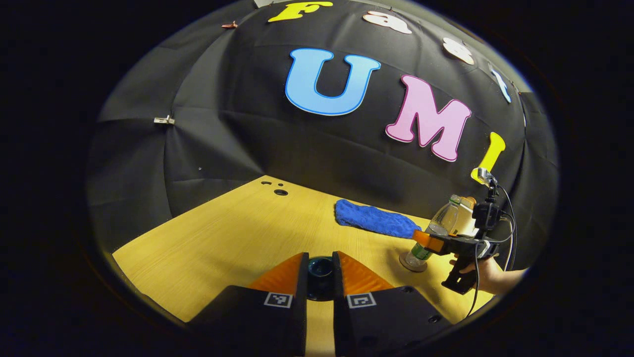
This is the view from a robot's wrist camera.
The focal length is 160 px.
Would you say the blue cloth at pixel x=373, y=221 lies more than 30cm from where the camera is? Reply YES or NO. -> YES.
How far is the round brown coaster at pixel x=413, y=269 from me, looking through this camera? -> 27.2cm.
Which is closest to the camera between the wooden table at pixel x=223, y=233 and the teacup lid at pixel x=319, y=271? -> The teacup lid.
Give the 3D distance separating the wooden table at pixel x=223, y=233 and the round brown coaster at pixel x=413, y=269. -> 45.6cm.
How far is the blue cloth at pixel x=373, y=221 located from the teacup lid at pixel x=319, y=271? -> 41.2cm.
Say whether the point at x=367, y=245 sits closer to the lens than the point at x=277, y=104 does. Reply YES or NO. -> YES.
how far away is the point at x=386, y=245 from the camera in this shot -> 38.1cm.
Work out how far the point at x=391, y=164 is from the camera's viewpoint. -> 55.7cm.
